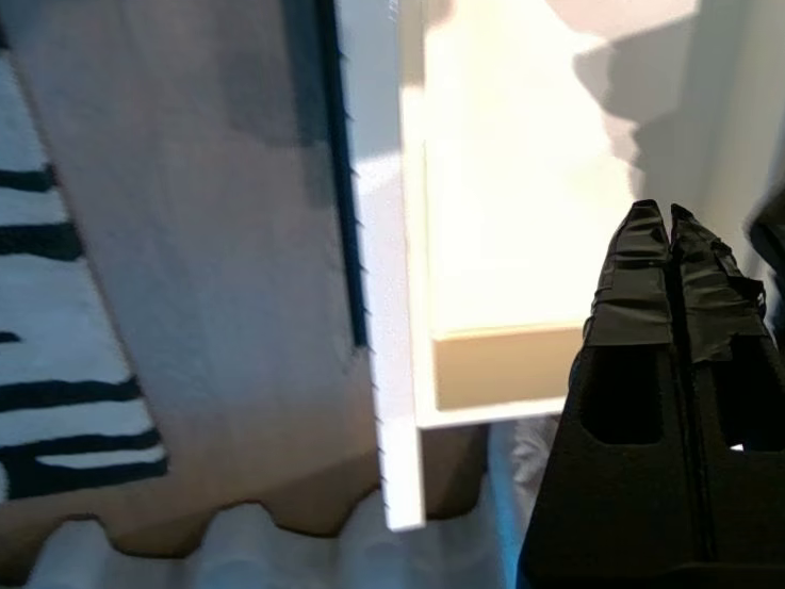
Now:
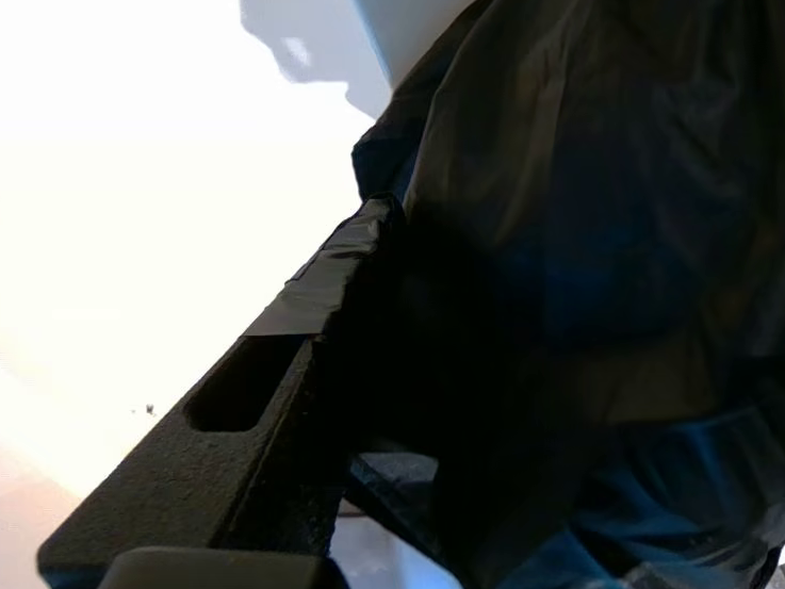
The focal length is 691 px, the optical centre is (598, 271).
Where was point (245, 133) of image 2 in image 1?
[577, 133]
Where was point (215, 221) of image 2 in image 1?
[523, 184]
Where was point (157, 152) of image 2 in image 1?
[524, 126]
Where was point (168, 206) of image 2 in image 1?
[506, 163]
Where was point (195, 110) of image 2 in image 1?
[562, 109]
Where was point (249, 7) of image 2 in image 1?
[628, 61]
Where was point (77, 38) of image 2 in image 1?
[533, 44]
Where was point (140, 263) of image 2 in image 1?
[463, 196]
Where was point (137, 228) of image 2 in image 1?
[479, 171]
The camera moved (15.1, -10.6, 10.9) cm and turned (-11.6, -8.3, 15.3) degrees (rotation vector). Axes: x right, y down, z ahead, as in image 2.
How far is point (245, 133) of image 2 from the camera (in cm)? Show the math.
Match in image 1: (577, 133)
Lens distortion: small
With the camera's turn undone = (577, 133) rotated by (11.6, 8.3, -15.3) degrees = (621, -22)
Disparity in x = 621 − 245 = 376 px
Pixels from centre = 621 − 598 = 23 px
Depth = (focal length × move right − pixels from centre × move ahead) / disparity = (691 × 15.1 − 23 × 10.9) / 376 = (10434.1 − 250.7) / 376 = 10183.4 / 376 = 27.1 cm
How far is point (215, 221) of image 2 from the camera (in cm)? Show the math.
Match in image 1: (523, 184)
Lens distortion: small
With the camera's turn undone = (523, 184) rotated by (11.6, 8.3, -15.3) degrees = (581, 50)
Disparity in x = 581 − 215 = 366 px
Pixels from centre = 581 − 598 = -17 px
Depth = (focal length × move right − pixels from centre × move ahead) / disparity = (691 × 15.1 − (-17) × 10.9) / 366 = (10434.1 − (-185.3)) / 366 = 10619.4 / 366 = 29.0 cm
